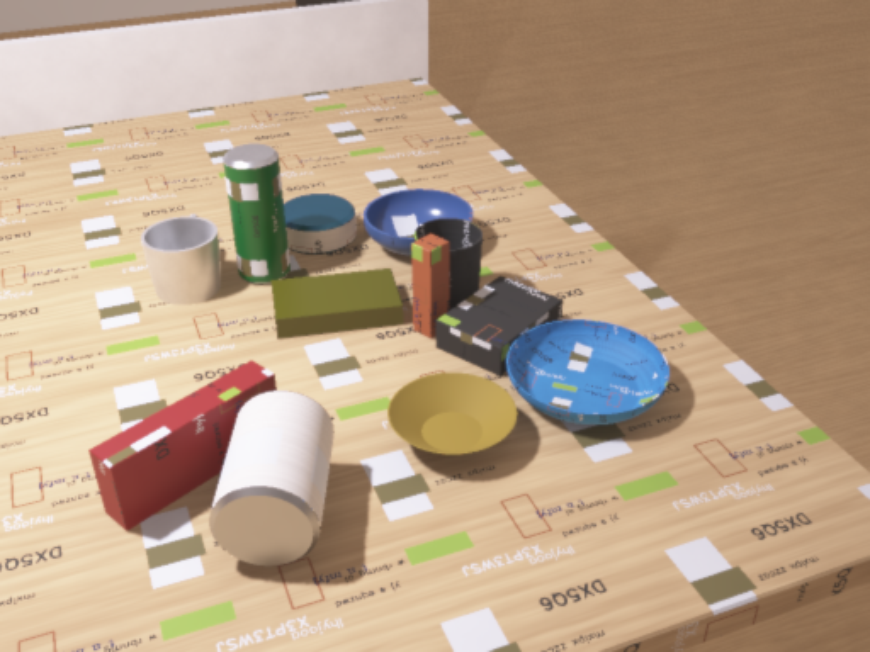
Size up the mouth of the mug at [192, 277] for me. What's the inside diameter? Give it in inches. Around 2.6 inches.
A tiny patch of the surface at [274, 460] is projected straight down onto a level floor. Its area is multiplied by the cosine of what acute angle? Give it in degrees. Around 10°.
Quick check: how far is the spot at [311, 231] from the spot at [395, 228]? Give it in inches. Around 3.9 inches.
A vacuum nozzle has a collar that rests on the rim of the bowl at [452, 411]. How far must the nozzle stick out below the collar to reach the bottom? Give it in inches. Around 0.8 inches.
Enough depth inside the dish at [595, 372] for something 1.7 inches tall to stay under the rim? Nope.
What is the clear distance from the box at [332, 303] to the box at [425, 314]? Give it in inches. Around 0.5 inches.
